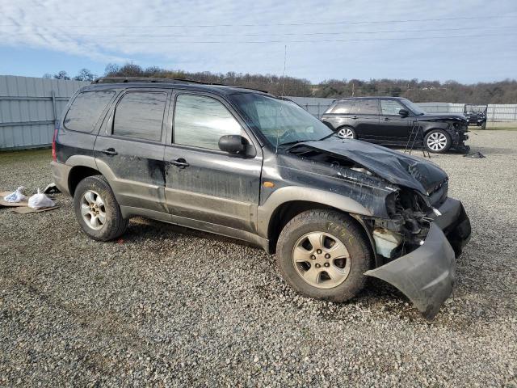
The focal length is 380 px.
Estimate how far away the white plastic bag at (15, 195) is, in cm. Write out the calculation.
Opposite edges: (3, 200), (24, 188)
Actual size ≈ 38.4 cm
Apparent size = √((24 - 3)² + (200 - 188)²) = 24 px
Depth = focal length × actual size / apparent size = 380 × 38.4 / 24 = 608.0 cm
